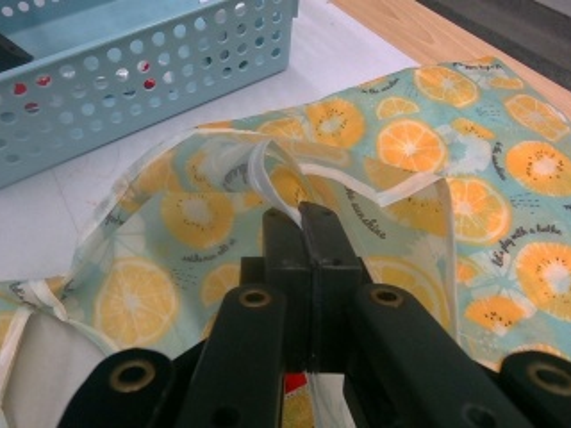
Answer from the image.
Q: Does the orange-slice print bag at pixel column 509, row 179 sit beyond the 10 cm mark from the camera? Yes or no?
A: yes
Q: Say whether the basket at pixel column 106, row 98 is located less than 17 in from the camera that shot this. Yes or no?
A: yes
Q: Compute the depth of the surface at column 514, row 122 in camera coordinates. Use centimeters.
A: I'd say 28.7 cm.
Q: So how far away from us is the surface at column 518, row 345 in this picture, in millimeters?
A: The surface at column 518, row 345 sits about 207 mm away.
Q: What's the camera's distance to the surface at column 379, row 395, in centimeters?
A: 6.7 cm.
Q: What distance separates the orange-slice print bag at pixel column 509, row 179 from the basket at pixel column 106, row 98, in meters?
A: ~0.271 m
